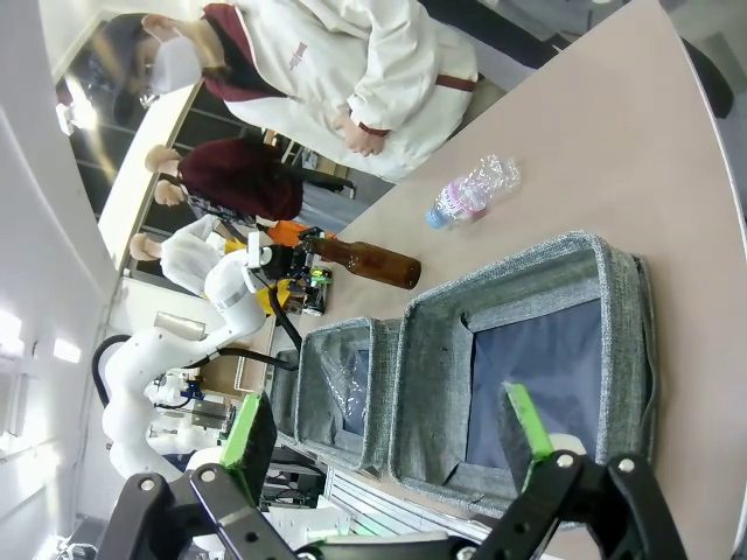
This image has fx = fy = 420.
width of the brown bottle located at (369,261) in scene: 5.4 centimeters.
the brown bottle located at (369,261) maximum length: 19.0 centimeters.
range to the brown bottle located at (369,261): 66.2 centimeters.
